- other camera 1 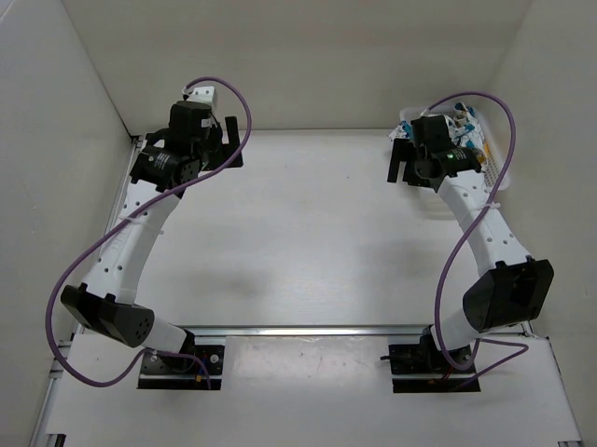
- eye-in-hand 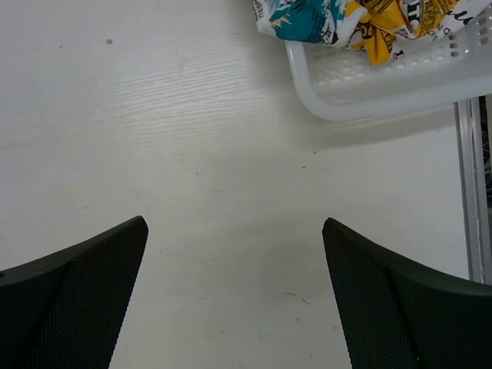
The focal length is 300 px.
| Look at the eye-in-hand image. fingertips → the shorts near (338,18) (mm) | 231 |
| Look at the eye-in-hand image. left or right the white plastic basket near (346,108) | right |
